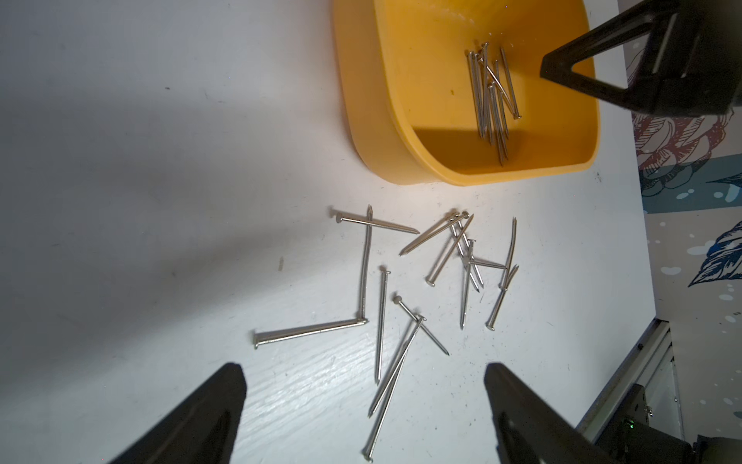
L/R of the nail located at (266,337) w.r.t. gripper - Left
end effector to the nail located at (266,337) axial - 0.043 m
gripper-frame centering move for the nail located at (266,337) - 0.057 m to the left / 0.031 m down
